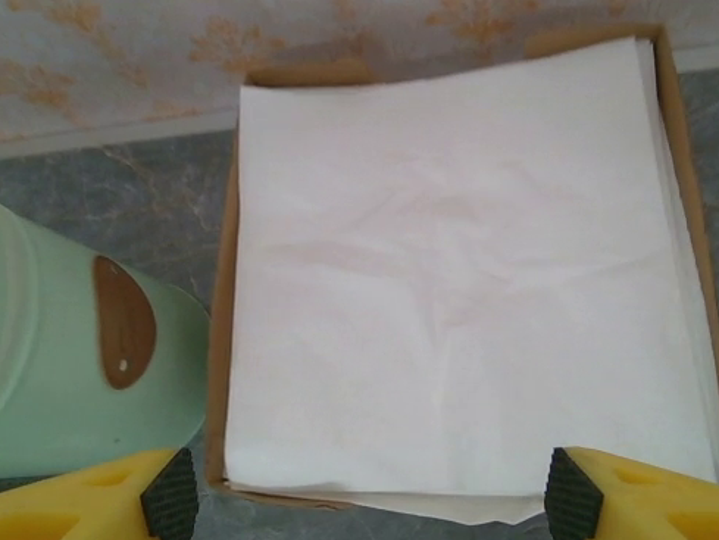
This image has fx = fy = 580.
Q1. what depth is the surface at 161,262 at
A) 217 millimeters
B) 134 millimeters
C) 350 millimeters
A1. C) 350 millimeters

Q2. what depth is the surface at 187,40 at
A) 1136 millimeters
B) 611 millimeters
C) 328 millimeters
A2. C) 328 millimeters

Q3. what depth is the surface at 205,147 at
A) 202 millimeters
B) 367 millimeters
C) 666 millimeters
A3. B) 367 millimeters

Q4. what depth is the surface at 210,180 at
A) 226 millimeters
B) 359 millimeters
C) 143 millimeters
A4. B) 359 millimeters

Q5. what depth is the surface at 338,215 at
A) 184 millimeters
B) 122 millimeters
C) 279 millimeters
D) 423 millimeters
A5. C) 279 millimeters

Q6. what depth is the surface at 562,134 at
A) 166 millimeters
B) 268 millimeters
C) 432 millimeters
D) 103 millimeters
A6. B) 268 millimeters

